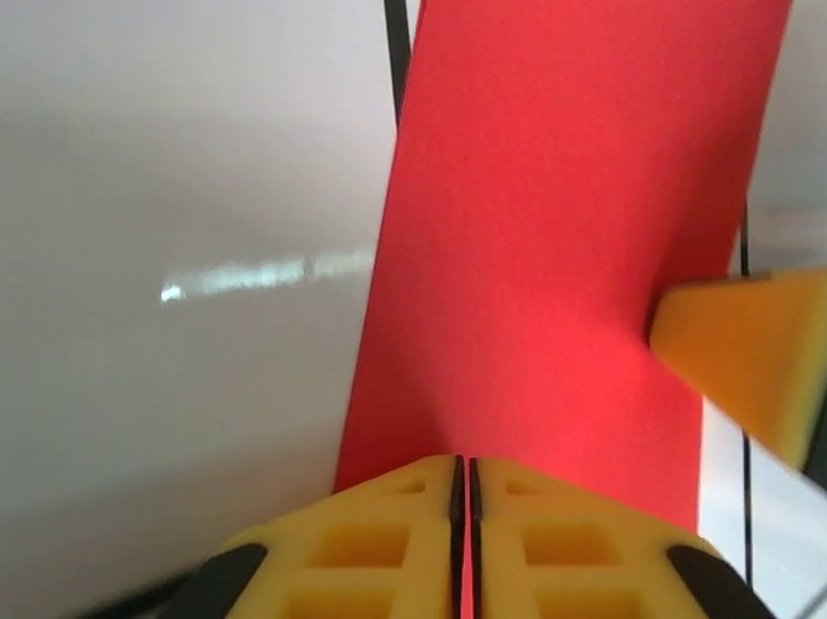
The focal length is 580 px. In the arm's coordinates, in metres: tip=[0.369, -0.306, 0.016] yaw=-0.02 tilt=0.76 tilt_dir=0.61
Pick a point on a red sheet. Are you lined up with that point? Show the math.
Red sheet: pixel (593, 66)
Spot straight below the gripper: (446, 471)
Offset right in the picture ≈ 0.033 m
Offset up in the picture ≈ 0.074 m
Picture right, in the arm's axes = (cos(yaw), sin(yaw)) = (cos(-0.02), sin(-0.02)) = (1.000, -0.020)
Picture up, in the arm's axes = (-sin(yaw), cos(yaw)) = (0.020, 1.000)
Move = offset right * picture right + offset up * picture up = 0.033 * (1.000, -0.020) + 0.074 * (0.020, 1.000) = (0.034, 0.073) m
Target = tip + move = (0.369, -0.306) + (0.034, 0.073) = (0.403, -0.233) m
Length of the move = sqrt(0.034^2 + 0.073^2) = 0.081 m
Lined up (within 0.02 m)? 0.081 >= 0.02, so no
